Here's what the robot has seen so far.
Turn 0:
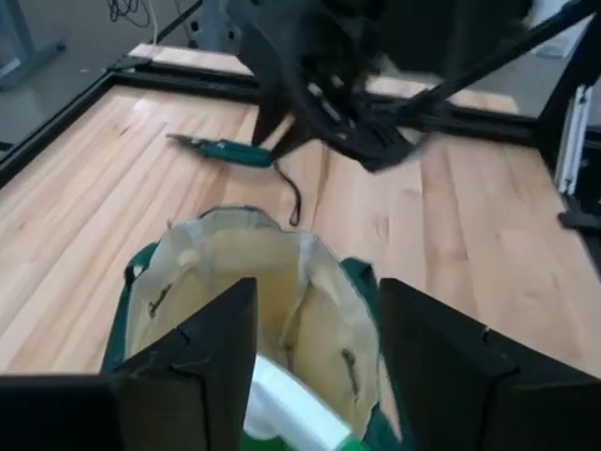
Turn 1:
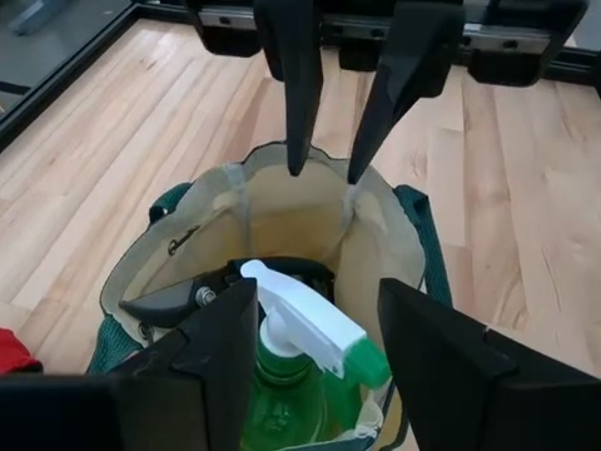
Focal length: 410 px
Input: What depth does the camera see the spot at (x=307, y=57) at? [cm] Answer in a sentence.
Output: Looking through the camera, the spot at (x=307, y=57) is about 18.6 cm away.
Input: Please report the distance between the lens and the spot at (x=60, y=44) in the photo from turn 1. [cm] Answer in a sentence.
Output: The range from the camera to the spot at (x=60, y=44) in the photo from turn 1 is 223.9 cm.
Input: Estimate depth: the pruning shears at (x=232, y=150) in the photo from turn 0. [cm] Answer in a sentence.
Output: Seen from the camera, the pruning shears at (x=232, y=150) in the photo from turn 0 lies at a depth of 55.4 cm.
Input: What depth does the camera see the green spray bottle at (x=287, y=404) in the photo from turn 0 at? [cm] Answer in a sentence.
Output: The green spray bottle at (x=287, y=404) in the photo from turn 0 appears at a camera distance of 18.1 cm.
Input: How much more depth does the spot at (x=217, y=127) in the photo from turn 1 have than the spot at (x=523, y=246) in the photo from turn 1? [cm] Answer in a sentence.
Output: The camera's distance to the spot at (x=217, y=127) in the photo from turn 1 is greater than its distance to the spot at (x=523, y=246) in the photo from turn 1 by 8.6 cm.
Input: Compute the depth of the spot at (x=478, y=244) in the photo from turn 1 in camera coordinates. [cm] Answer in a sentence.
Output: The spot at (x=478, y=244) in the photo from turn 1 appears at a camera distance of 41.1 cm.
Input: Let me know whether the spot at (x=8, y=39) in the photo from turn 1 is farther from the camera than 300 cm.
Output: No.
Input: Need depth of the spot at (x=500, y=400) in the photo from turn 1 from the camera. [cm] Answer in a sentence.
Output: The spot at (x=500, y=400) in the photo from turn 1 appears at a camera distance of 5.7 cm.
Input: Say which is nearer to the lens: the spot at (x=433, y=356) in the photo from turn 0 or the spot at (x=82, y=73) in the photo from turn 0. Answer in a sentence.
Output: Comparing how far the spot at (x=433, y=356) in the photo from turn 0 and the spot at (x=82, y=73) in the photo from turn 0 are from the camera, the nearer is the spot at (x=433, y=356) in the photo from turn 0.
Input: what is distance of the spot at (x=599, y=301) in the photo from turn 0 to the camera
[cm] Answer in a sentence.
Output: The depth of the spot at (x=599, y=301) in the photo from turn 0 is 45.3 cm.
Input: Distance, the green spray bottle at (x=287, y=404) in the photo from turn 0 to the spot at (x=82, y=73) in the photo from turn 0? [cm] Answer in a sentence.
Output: The Euclidean distance from the green spray bottle at (x=287, y=404) in the photo from turn 0 to the spot at (x=82, y=73) in the photo from turn 0 measures 295.2 cm.
